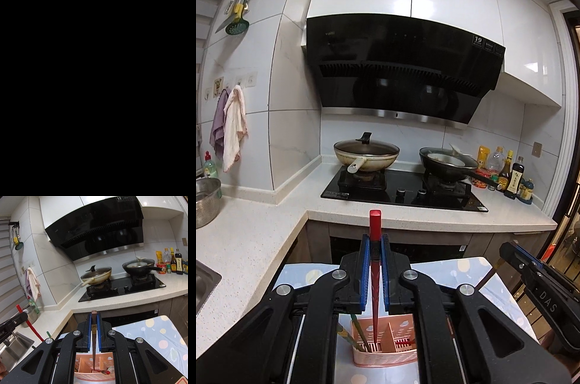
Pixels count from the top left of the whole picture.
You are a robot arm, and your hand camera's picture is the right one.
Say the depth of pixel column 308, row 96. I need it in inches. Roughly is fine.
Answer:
30in
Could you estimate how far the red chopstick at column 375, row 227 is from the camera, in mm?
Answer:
110mm
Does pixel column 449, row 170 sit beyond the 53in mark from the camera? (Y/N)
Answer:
N
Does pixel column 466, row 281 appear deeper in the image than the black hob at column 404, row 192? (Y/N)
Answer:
N
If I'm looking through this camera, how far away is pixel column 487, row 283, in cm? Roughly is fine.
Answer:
46cm
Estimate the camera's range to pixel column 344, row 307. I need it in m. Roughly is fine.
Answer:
0.06m
